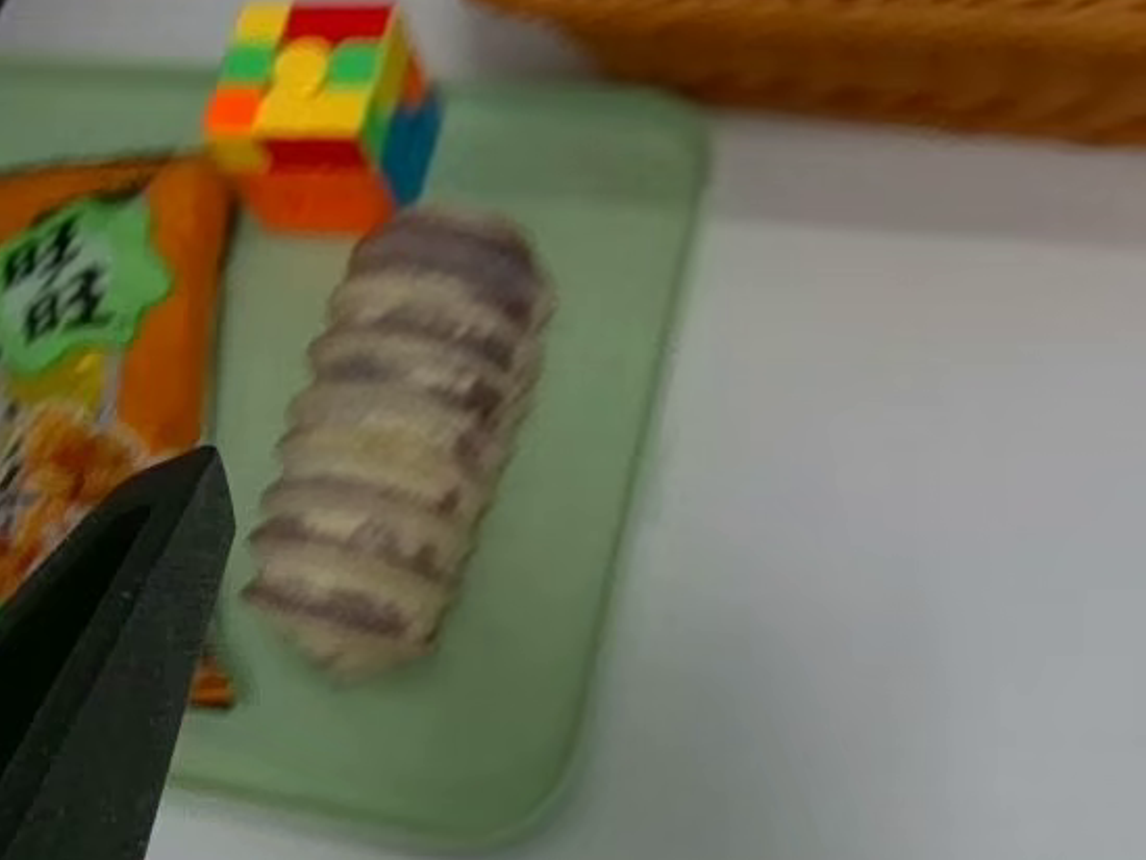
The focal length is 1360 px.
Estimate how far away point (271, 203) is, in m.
0.458
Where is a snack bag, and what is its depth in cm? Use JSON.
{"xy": [103, 230], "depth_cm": 43.0}
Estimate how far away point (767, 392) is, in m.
0.424
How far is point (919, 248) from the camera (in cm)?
43.7
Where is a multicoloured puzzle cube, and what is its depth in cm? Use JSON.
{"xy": [326, 105], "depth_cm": 42.1}
